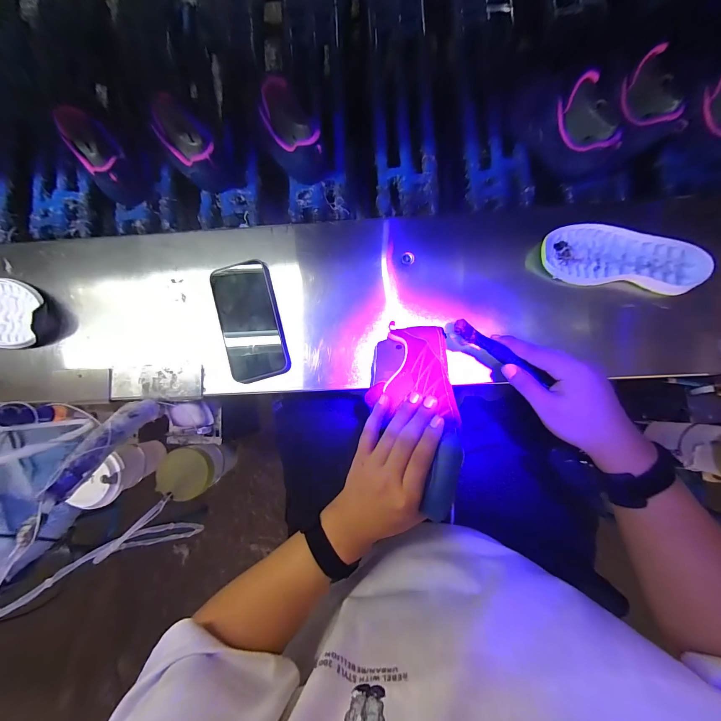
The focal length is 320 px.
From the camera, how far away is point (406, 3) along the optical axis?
53.3 cm

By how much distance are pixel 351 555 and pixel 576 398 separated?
28.2 cm

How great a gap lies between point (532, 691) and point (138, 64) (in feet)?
3.031

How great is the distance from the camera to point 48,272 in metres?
0.491

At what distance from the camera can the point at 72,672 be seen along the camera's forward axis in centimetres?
116.1

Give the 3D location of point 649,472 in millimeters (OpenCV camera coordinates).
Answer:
(274, 106, 305)

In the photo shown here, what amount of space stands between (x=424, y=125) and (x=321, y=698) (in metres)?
0.691

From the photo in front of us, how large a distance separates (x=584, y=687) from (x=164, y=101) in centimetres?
74.0

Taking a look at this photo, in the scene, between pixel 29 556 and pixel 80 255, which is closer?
pixel 80 255

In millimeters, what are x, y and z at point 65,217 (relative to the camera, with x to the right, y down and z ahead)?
(-493, -239, 538)

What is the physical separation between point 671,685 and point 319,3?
0.943 metres

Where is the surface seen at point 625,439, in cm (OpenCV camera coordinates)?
(25.7, 7.6, 31.3)

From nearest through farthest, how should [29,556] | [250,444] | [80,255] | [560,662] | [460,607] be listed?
[560,662] < [460,607] < [80,255] < [29,556] < [250,444]

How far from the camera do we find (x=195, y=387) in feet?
1.485

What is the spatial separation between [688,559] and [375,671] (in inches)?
12.40

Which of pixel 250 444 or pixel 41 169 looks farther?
pixel 250 444

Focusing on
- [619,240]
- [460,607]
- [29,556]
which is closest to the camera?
[460,607]

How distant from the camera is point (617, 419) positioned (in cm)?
31.9

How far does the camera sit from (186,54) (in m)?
0.576

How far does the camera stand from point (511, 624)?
0.276 metres

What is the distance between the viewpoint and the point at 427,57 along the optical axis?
52.5 centimetres

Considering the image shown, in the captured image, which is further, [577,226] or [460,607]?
[577,226]

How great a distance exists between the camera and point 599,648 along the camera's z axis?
0.255 meters
